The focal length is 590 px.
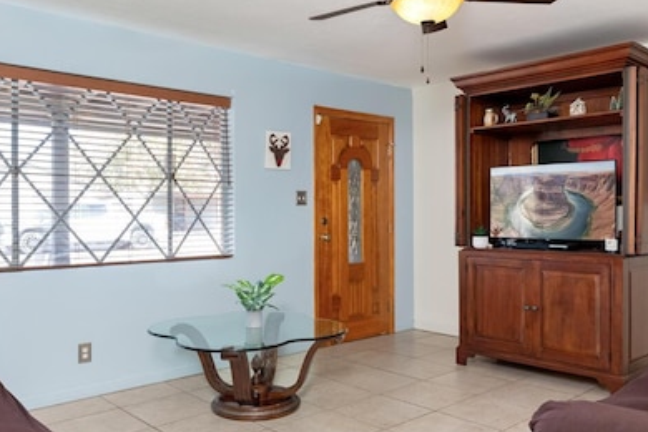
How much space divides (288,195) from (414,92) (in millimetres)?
1844

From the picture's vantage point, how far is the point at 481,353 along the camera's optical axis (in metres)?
4.31

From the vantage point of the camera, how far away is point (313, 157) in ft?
15.8

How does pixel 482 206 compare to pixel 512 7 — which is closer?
pixel 512 7

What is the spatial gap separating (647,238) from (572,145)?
38.1 inches

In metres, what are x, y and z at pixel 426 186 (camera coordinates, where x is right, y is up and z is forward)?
(0.96, 0.27, 5.53)

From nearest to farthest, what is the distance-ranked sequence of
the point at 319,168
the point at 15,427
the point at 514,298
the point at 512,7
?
the point at 15,427
the point at 512,7
the point at 514,298
the point at 319,168

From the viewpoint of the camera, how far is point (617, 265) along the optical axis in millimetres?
3615

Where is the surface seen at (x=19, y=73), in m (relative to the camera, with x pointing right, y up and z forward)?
(-1.73, 0.81, 3.36)

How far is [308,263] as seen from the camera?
4.78 m

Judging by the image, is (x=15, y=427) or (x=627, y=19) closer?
(x=15, y=427)

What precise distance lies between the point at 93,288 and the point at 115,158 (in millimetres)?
823

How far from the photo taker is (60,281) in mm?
3527

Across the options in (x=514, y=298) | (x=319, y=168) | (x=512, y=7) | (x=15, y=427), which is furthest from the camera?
(x=319, y=168)

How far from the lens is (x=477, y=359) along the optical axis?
14.9 ft

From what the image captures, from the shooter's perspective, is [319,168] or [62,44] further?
[319,168]

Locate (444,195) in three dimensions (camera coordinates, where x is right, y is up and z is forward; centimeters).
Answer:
(111, 19, 539)

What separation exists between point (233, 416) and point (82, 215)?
153cm

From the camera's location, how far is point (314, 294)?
4.84m

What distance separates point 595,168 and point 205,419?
9.52 feet

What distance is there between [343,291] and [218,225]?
1.37 m

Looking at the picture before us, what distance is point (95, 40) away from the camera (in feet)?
12.0

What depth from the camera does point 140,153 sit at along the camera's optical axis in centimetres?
385
